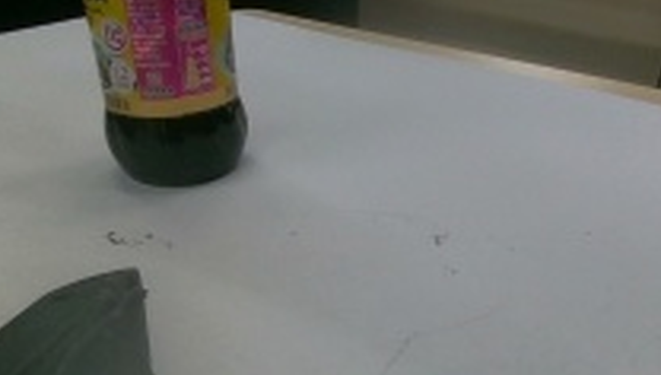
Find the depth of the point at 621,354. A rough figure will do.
0.21m

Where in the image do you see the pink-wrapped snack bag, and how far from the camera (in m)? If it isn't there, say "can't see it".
can't see it

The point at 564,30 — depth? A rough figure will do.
1.56m

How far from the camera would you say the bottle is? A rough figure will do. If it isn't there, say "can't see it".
0.30m

